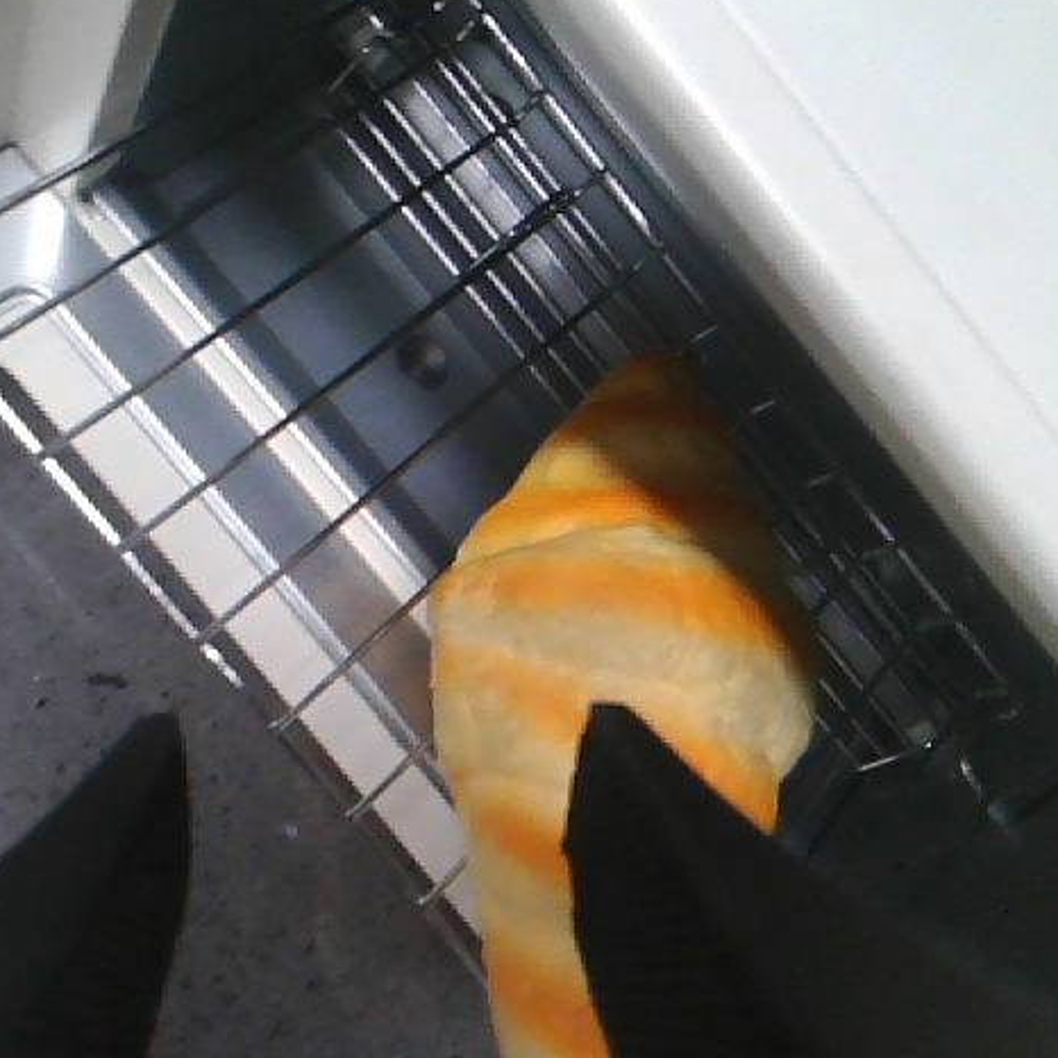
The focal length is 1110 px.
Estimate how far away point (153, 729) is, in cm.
10.6
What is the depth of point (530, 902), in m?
0.202
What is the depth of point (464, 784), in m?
0.216
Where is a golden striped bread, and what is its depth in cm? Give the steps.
Position in the image: (620, 582)
Opposite edges: (438, 744), (812, 665)
Apparent span = √((812 - 438)² + (744 - 665)²) = 382 px
True span ≈ 7.2 cm
Distance = focal length × true span / apparent span = 1110 × 7.2 / 382 = 20.9 cm
